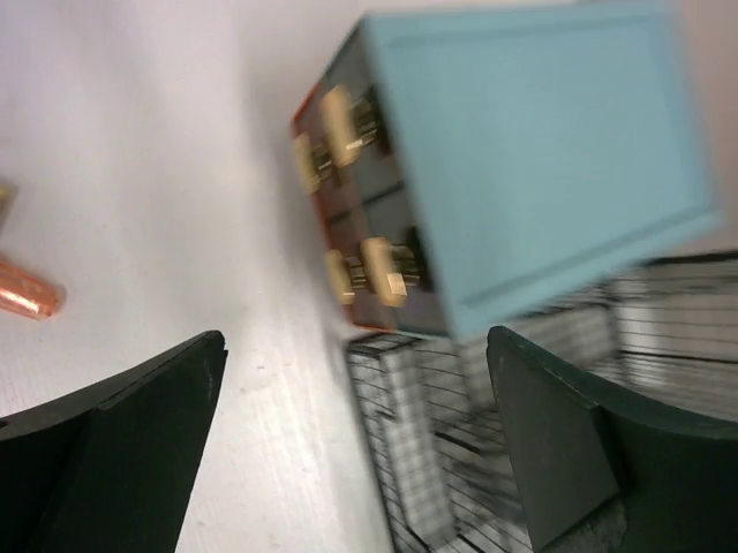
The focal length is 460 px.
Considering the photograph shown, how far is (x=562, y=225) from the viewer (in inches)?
10.22

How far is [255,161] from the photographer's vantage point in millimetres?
337

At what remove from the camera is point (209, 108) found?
12.84 inches

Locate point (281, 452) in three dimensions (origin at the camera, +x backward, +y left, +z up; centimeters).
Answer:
(-33.3, 6.6, -12.7)

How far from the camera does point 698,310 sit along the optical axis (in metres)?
0.46

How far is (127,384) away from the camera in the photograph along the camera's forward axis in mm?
98

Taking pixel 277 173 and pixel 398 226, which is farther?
pixel 277 173

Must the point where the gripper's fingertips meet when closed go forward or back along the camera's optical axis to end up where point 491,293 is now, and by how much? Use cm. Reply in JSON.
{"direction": "forward", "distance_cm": 8.7}

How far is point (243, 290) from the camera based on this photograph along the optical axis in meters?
0.33

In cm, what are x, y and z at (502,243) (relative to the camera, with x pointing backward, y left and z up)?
(-24.2, -6.9, 1.9)

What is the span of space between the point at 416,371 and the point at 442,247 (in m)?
0.18

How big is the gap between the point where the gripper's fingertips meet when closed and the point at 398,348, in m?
0.21

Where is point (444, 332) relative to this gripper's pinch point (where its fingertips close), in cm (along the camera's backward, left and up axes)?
(-8.1, -4.2, -0.7)

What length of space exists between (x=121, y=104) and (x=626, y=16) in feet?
1.10

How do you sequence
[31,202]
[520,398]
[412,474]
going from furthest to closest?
1. [412,474]
2. [31,202]
3. [520,398]

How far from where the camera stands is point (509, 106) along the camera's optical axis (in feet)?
0.82

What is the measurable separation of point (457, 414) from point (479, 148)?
0.24m

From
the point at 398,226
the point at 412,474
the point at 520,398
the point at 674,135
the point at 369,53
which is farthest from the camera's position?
the point at 412,474

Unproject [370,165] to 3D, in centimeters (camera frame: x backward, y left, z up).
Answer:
(-24.8, 0.0, 6.2)

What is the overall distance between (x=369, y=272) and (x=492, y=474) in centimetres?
17.9

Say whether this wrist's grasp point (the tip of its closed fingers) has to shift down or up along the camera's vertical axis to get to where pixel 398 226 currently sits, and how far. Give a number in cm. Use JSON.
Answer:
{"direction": "up", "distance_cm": 4.7}

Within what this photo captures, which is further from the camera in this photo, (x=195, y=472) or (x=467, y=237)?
(x=467, y=237)

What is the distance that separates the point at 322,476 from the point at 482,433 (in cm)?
14.3

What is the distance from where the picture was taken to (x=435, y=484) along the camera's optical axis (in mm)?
379

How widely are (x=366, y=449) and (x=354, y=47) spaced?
0.28 meters

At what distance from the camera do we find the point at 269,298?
33.6 centimetres

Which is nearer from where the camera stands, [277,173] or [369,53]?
[369,53]
